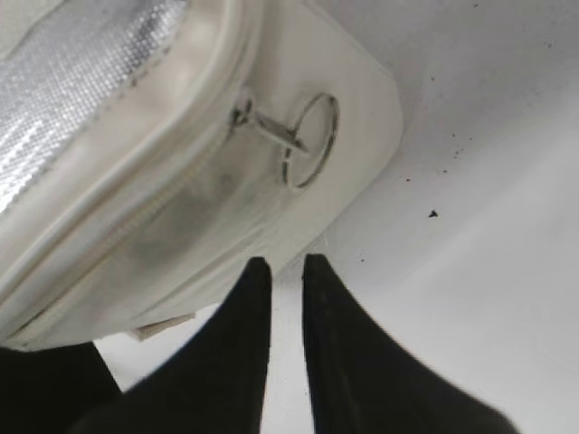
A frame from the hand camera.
- the zipper near (308, 139) range from camera: 4.9 inches.
- sideways move to the zipper near (308, 139): Right 0.3 inches.
- the zipper near (308, 139) vertical alignment error from the tool axis, hand camera: Up 1.5 inches.
